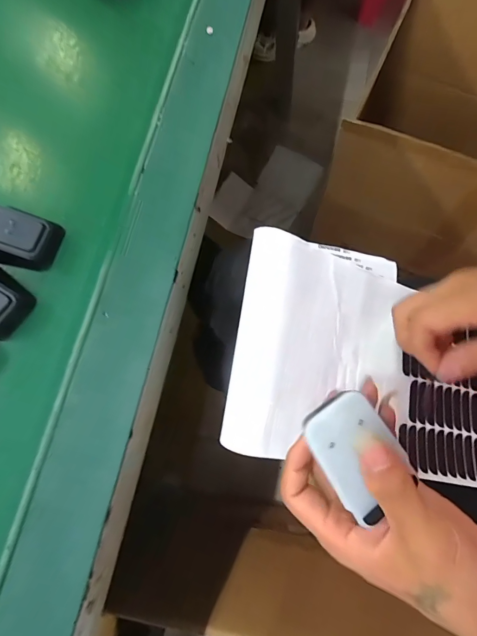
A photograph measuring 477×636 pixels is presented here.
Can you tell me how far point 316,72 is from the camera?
1.176 m

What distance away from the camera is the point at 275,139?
1.084 m

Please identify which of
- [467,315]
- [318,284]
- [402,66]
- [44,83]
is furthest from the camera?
[44,83]

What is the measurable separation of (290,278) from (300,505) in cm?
15.9

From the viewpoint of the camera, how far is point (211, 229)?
105.2 centimetres

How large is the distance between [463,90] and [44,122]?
1.164 metres

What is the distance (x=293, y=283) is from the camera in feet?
0.921

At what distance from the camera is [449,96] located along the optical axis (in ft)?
2.224

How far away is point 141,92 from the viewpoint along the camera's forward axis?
114.7 cm

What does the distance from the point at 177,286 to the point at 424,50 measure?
715 millimetres

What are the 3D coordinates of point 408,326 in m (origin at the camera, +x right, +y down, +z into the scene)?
(0.125, 0.006, 0.246)

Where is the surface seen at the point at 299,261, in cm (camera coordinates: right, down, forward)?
(5.1, -4.6, 28.0)

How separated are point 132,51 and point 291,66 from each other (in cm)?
46.3

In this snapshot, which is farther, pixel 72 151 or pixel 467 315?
pixel 72 151

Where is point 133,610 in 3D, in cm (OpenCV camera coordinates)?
(-13.6, 39.3, 50.0)

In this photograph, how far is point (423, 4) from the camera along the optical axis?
57.9cm

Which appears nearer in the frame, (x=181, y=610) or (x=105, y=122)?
(x=181, y=610)

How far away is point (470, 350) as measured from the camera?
234mm

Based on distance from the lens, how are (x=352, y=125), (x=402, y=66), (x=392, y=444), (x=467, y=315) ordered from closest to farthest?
(x=392, y=444)
(x=467, y=315)
(x=352, y=125)
(x=402, y=66)

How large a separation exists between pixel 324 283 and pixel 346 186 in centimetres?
40.5

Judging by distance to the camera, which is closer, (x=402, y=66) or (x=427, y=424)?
(x=427, y=424)

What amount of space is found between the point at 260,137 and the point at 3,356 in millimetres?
1004

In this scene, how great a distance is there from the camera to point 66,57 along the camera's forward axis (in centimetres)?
101.2
